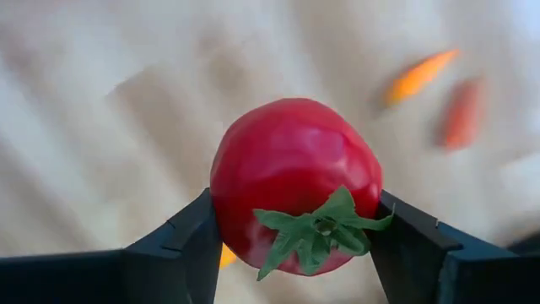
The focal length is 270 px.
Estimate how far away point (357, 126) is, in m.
0.22
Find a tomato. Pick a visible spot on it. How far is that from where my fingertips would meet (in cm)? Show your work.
Where the fingertips would meet: at (301, 200), depth ≈ 10.9 cm
Tomato: at (295, 157), depth ≈ 8.4 cm
Ahead = object depth - fingertip depth = 8.4 - 10.9 = -2.5 cm
Right of the fingertips ≈ -0.4 cm
Down from the fingertips ≈ -1.7 cm
Straight-line distance = √(ahead² + right² + down²) = √((-2.5)² + (-0.4)² + (-1.7)²) = 3.0 cm
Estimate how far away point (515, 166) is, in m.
0.25
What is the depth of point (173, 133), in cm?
20.7
